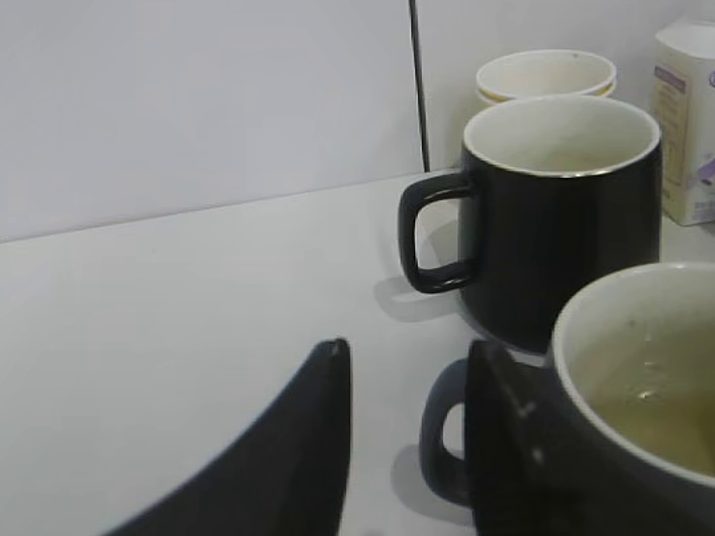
Prompt: What is the current distance between the fingertips and the black mug seen at (556,187)? Reply in plain English.
Response: roughly 14.4 cm

Prompt: How far is the cup seen at (547,72) from where the fingertips are? Reply in plain English.
Response: 28.3 cm.

